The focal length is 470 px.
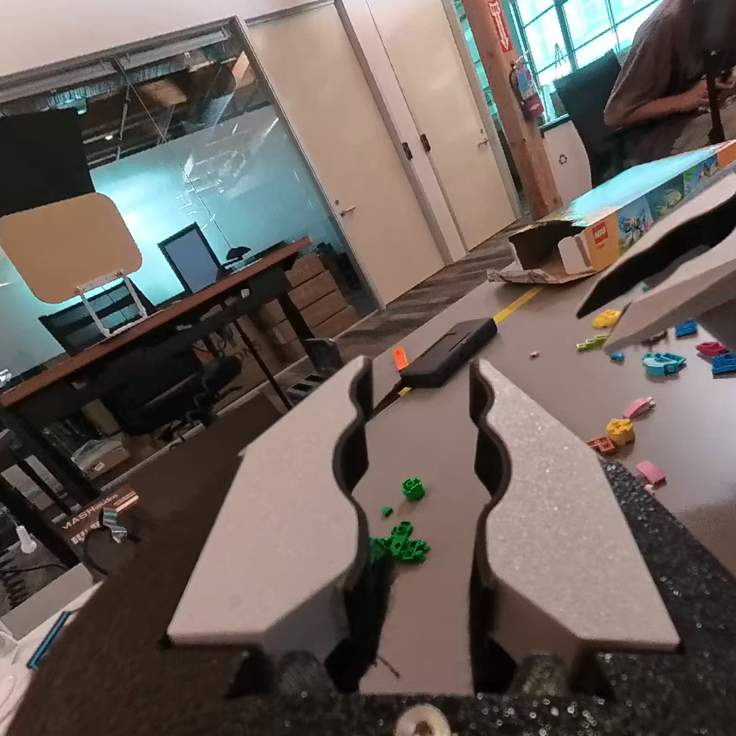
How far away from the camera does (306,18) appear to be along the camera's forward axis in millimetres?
4213

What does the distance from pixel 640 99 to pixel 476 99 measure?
3565 millimetres

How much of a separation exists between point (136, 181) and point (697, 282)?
13.337 ft

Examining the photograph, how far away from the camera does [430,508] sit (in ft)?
1.058

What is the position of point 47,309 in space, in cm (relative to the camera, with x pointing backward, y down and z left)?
(-346.2, -33.8, 210.7)

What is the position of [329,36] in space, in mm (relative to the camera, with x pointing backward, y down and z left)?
(-4313, -2732, 261)

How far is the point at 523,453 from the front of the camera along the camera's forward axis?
0.091 metres

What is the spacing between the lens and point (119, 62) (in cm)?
362.8

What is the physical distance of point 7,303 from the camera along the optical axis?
133.53 inches

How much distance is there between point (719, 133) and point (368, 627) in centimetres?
207.8

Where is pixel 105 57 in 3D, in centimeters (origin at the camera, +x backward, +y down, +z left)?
(-354.3, -199.4, 168.6)

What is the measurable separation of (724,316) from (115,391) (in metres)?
2.444

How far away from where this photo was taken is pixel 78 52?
3.441 meters

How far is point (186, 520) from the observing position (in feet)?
0.267

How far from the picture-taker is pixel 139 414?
2.195 meters

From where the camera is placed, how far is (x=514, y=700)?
47 millimetres
